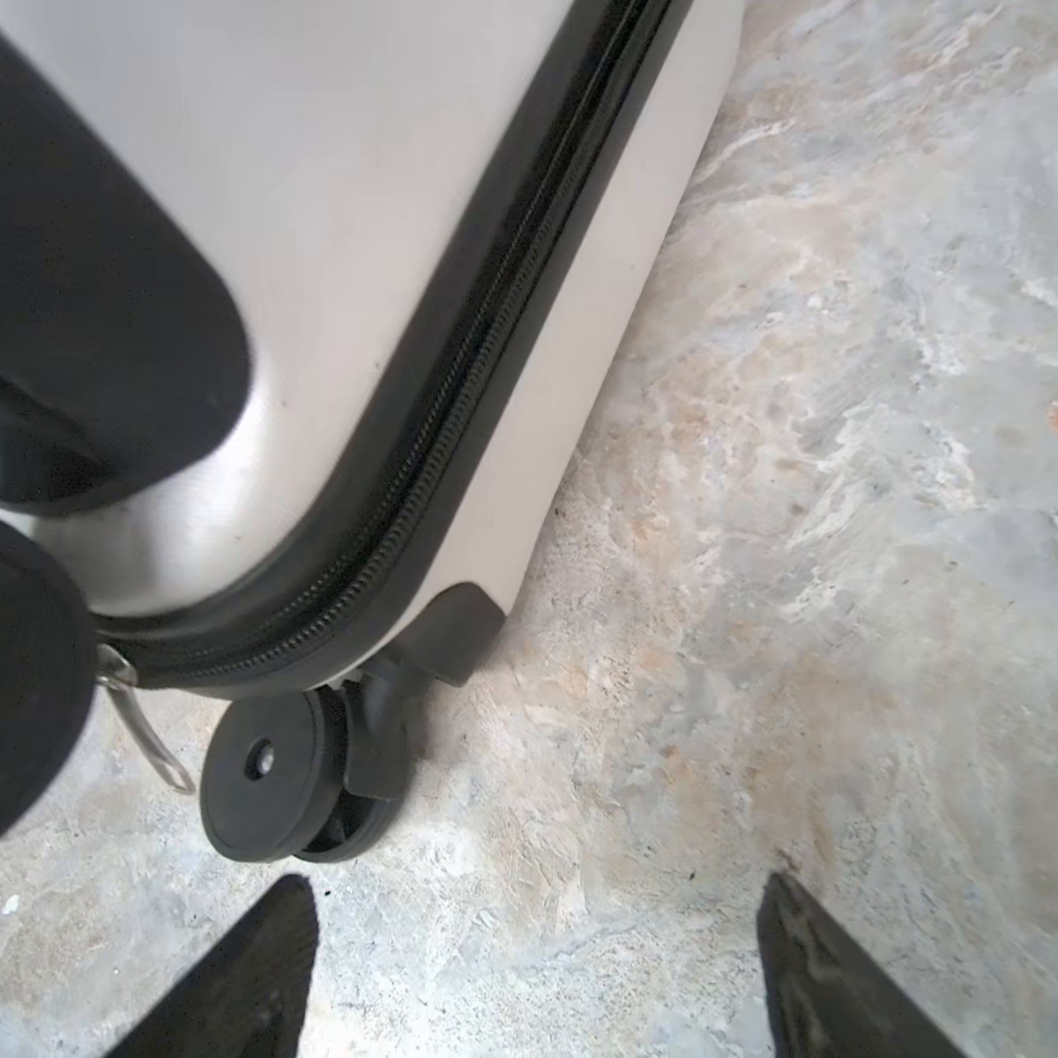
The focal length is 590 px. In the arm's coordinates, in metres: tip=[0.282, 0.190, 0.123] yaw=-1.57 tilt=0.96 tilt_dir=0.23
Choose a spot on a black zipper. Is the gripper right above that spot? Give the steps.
Black zipper: pixel (195, 659)
Where the gripper would land: (620, 895)
Error right in the image ≈ -0.076 m
Error up in the image ≈ 0.047 m
Image right, in the arm's axes = (cos(yaw), sin(yaw)) = (cos(-1.57), sin(-1.57)) = (0.001, -1.000)
Image up, in the arm's axes = (-sin(yaw), cos(yaw)) = (1.000, 0.001)
Move = error right × image right + error up × image up = -0.076 × (0.001, -1.000) + 0.047 × (1.000, 0.001) = (0.047, 0.076) m
New position = tip + move = (0.282, 0.190) + (0.047, 0.076) = (0.329, 0.266) m
Distance to move = √(0.047² + 0.076²) = 0.089 m
Lined up (within 0.02 m)? 0.089 ≥ 0.02, so no
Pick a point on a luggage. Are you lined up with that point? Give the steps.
Luggage: pixel (195, 280)
Where the gripper would land: (620, 895)
Error right in the image ≈ -0.037 m
Error up in the image ≈ 0.086 m
Image right, in the arm's axes = (cos(yaw), sin(yaw)) = (cos(-1.57), sin(-1.57)) = (0.001, -1.000)
Image up, in the arm's axes = (-sin(yaw), cos(yaw)) = (1.000, 0.001)
Move = error right × image right + error up × image up = -0.037 × (0.001, -1.000) + 0.086 × (1.000, 0.001) = (0.086, 0.037) m
New position = tip + move = (0.282, 0.190) + (0.086, 0.037) = (0.368, 0.227) m
Distance to move = √(0.086² + 0.037²) = 0.094 m
Lined up (within 0.02 m)? 0.094 ≥ 0.02, so no
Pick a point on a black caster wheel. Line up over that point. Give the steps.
Black caster wheel: pixel (271, 777)
Where the gripper would land: (620, 895)
Error right in the image ≈ -0.097 m
Error up in the image ≈ 0.032 m
Image right, in the arm's axes = (cos(yaw), sin(yaw)) = (cos(-1.57), sin(-1.57)) = (0.001, -1.000)
Image up, in the arm's axes = (-sin(yaw), cos(yaw)) = (1.000, 0.001)
Move = error right × image right + error up × image up = -0.097 × (0.001, -1.000) + 0.032 × (1.000, 0.001) = (0.032, 0.097) m
New position = tip + move = (0.282, 0.190) + (0.032, 0.097) = (0.314, 0.287) m
Distance to move = √(0.032² + 0.097²) = 0.102 m
Lined up before moving (within 0.02 m)? 0.102 ≥ 0.02, so no
